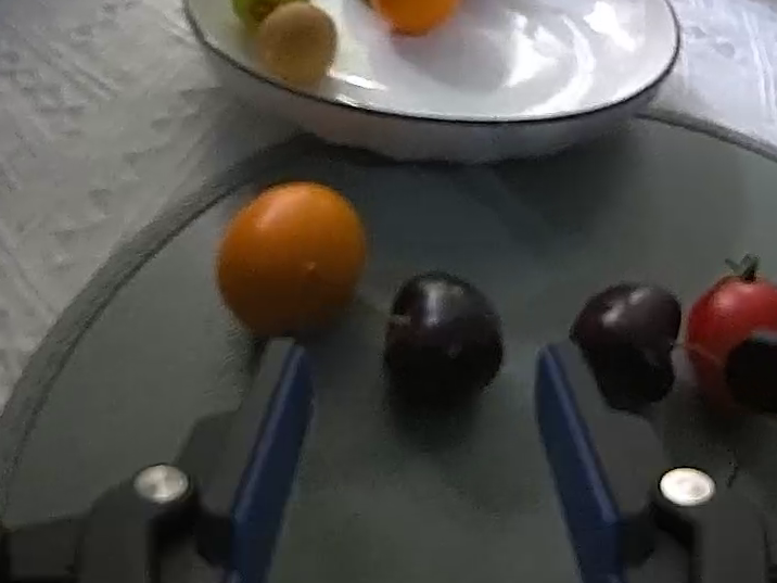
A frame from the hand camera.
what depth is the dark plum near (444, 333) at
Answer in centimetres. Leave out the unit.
13.7
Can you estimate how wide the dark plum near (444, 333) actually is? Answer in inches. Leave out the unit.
1.0
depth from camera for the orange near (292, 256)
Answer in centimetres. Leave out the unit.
13.8
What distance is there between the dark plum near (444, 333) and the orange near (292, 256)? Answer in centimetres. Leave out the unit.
3.6
